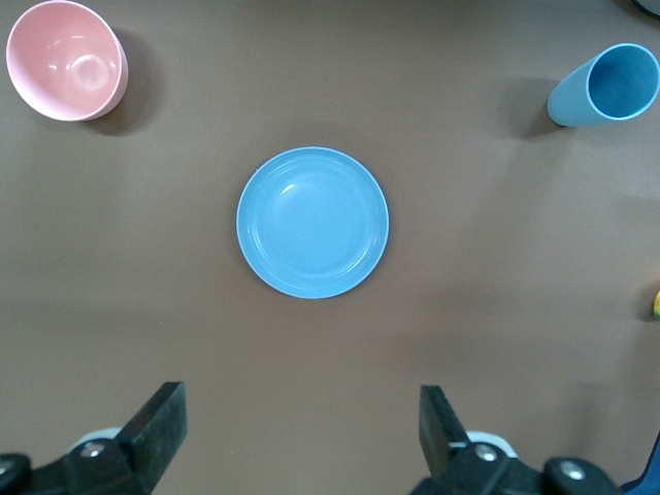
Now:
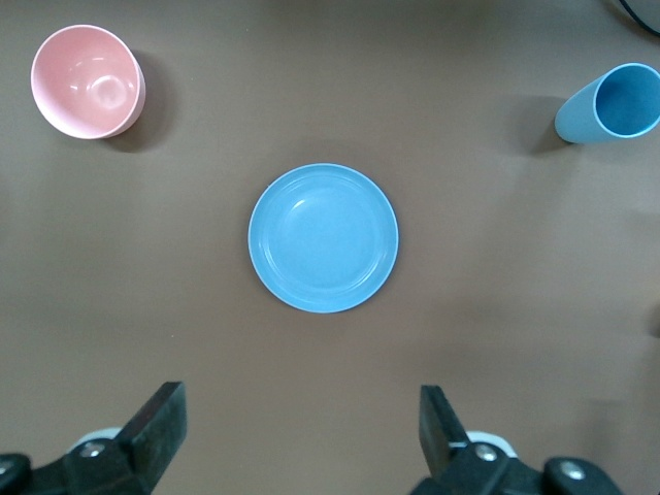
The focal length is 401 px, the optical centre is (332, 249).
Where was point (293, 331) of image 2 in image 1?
[283, 317]
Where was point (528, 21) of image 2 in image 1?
[521, 0]
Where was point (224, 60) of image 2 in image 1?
[209, 39]
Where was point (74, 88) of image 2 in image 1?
[53, 67]
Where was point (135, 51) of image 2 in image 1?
[117, 29]
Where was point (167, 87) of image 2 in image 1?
[151, 67]
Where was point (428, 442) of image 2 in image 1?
on the gripper
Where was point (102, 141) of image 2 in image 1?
[84, 124]
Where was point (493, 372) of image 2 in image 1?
[483, 357]
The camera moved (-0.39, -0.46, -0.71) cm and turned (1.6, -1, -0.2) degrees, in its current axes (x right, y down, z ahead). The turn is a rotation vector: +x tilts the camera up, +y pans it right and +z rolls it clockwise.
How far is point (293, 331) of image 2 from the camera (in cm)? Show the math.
Match in image 1: (283, 317)
Lens distortion: small
With the camera's turn undone = (283, 317) rotated by (-1.6, 1, 0.2) degrees = (290, 328)
Parallax in x = 290 - 293 = -3 px, too small to triangulate
Depth ~ 56.9 cm
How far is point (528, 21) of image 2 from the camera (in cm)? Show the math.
Match in image 1: (521, 0)
Lens distortion: small
With the camera's turn undone = (521, 0) rotated by (-1.6, 1, 0.2) degrees = (527, 14)
Parallax in y = 14 - 21 = -7 px, too small to triangulate
Depth ~ 52.3 cm
